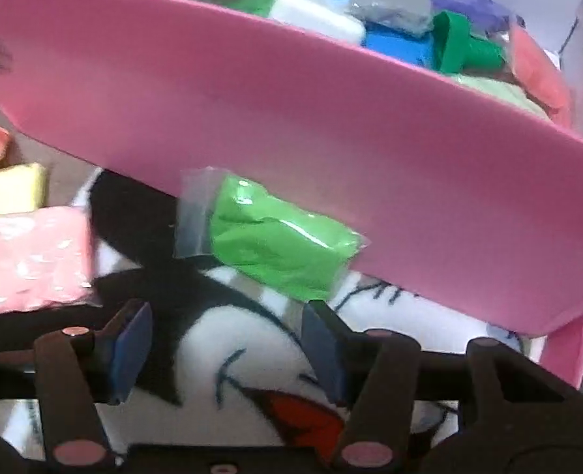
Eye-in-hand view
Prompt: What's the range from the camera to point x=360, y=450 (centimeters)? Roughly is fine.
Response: 6 cm

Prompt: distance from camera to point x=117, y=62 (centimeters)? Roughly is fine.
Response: 14 cm

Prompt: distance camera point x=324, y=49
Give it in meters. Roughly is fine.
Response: 0.11 m

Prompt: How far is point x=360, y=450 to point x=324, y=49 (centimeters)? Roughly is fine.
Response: 9 cm

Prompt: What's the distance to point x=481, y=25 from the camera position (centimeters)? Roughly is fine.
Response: 23 cm

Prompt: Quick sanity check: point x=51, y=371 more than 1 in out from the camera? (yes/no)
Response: yes

